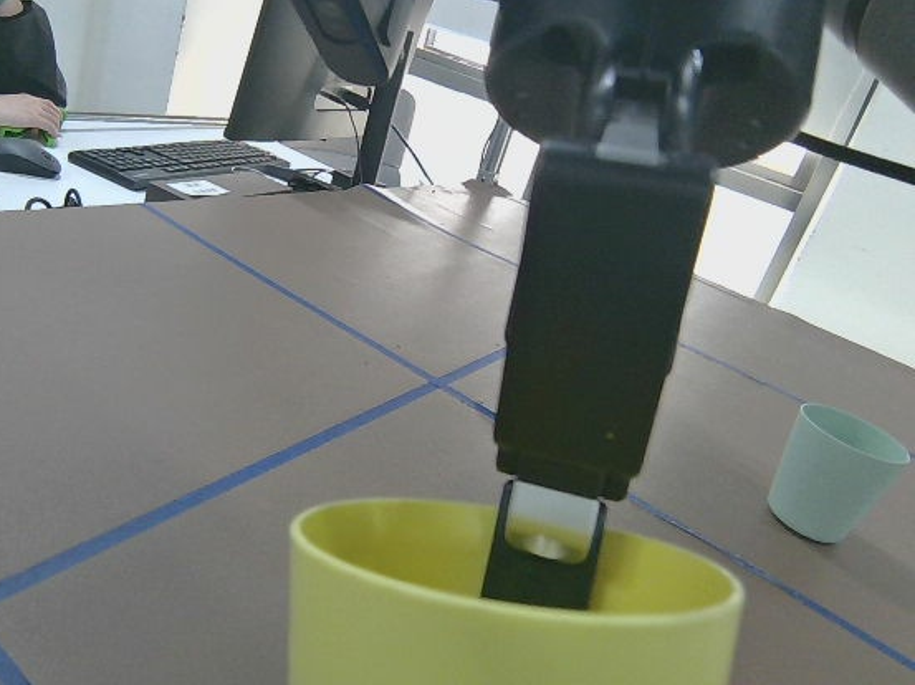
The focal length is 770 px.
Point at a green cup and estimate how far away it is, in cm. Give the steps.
Position in the image: (843, 462)
Edges: (810, 539), (861, 420)
Size in the image = √((861 - 810)² + (539 - 420)²) = 129 px
Real size ≈ 10.0 cm
Depth = focal length · real size / size in the image = 770 · 10.0 / 129 = 59.7 cm
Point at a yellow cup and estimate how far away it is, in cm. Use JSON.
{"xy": [388, 609], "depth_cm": 11.4}
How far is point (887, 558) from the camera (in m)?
0.590
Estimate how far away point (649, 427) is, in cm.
13.8
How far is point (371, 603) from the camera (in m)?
0.115
